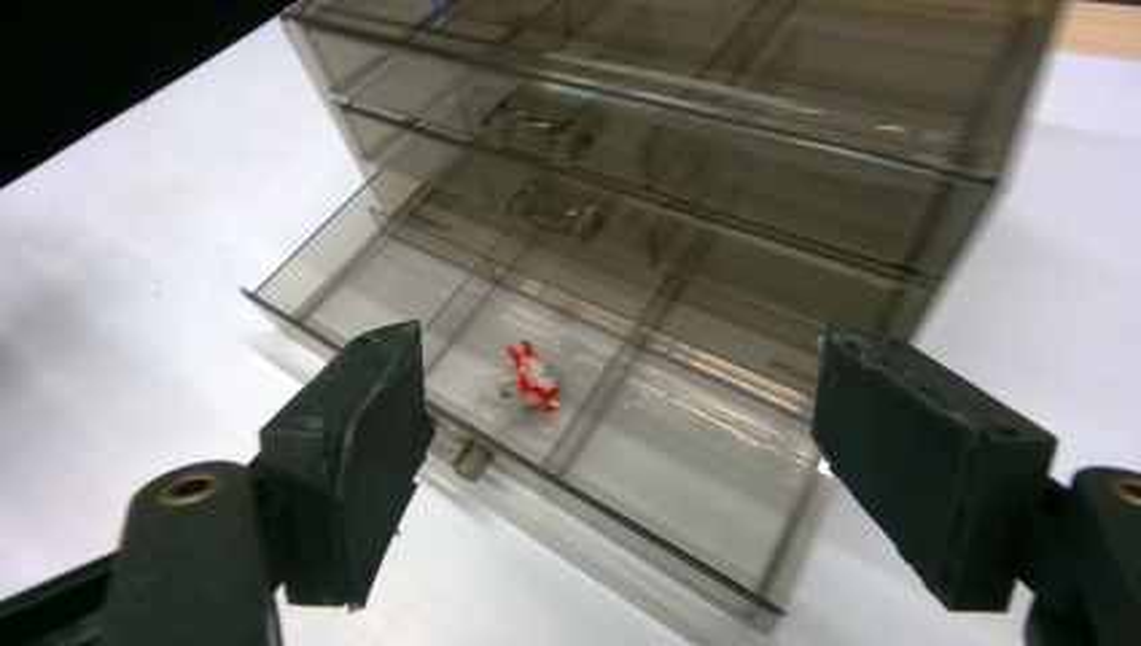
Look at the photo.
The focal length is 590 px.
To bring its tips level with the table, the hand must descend 9.7cm.
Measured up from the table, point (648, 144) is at 8.7cm.
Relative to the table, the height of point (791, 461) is 0.0cm.
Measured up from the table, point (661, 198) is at 7.0cm.
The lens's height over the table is 19.2cm.
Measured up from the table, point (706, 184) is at 7.9cm.
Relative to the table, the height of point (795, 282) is 5.4cm.
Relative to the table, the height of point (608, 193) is 6.5cm.
